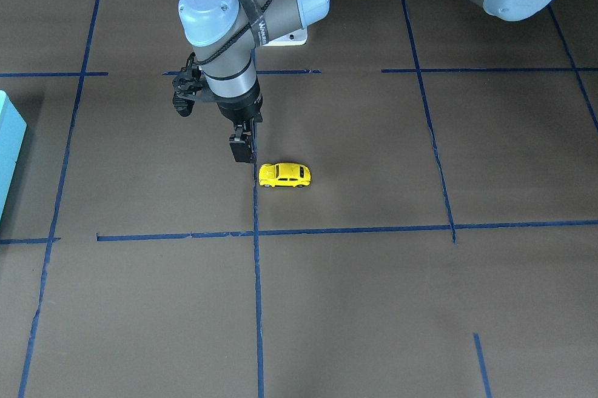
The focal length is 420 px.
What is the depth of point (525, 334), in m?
0.778
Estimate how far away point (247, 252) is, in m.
0.816
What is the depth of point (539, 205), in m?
0.885
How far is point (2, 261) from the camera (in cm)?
78.7
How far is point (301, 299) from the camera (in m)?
0.784
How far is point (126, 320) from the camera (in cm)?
75.5
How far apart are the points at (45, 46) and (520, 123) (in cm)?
113.1
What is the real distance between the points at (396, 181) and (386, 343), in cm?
32.8
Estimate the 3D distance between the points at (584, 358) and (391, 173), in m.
0.483
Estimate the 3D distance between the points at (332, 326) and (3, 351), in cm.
57.5
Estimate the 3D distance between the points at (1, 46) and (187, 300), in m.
0.759
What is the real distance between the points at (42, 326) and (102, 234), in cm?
18.7
